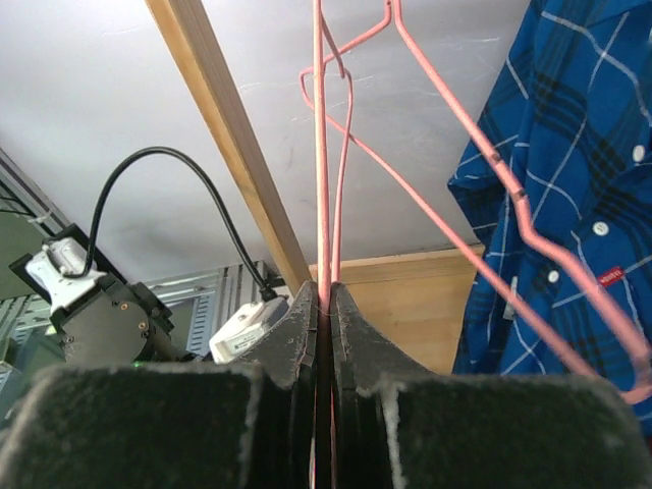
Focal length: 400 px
[INFO] nearer the camera, the thick wooden rail at (229, 132) or the blue plaid shirt at (571, 153): the thick wooden rail
[INFO] pixel (235, 309) range from camera: 27.9 inches
[INFO] depth at pixel (142, 65): 19.4 inches
[INFO] d(the thick wooden rail at (229, 132), the blue plaid shirt at (571, 153)): 12.1 inches
[INFO] estimated depth of pixel (76, 204): 25.4 inches
[INFO] further back: pixel (134, 258) or pixel (440, 46): pixel (134, 258)
